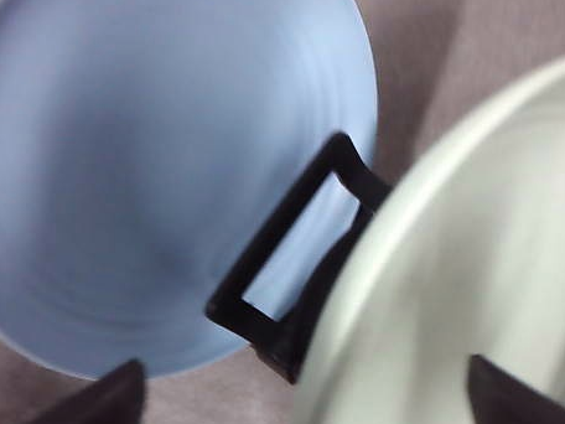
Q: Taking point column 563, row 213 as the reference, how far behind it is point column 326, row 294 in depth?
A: 0.115 m
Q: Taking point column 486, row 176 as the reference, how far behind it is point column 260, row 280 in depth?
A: 0.143 m
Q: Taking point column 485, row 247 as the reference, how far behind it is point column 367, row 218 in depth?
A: 0.137 m
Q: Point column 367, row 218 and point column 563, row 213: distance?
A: 0.128 m
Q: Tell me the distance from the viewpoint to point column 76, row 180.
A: 0.228 m
